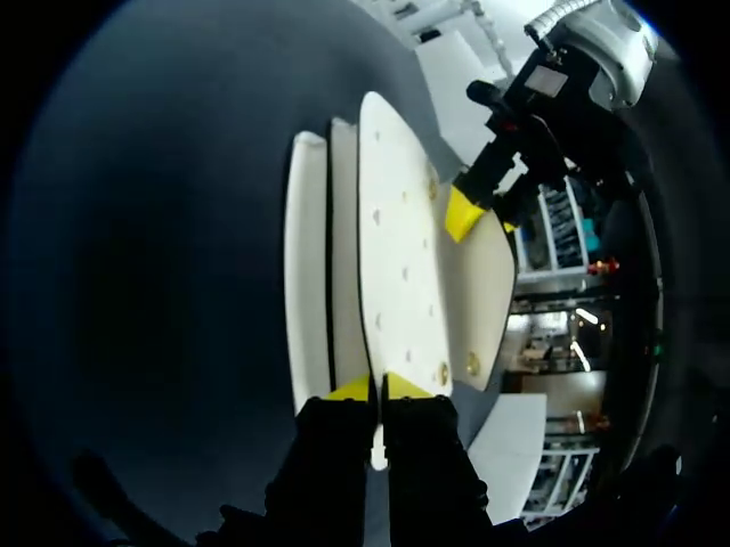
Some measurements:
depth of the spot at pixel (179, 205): 0.083 m.
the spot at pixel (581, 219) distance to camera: 1.744 m.
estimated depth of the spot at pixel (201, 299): 0.092 m.
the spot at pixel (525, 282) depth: 2.127 m.
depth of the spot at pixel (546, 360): 3.382 m.
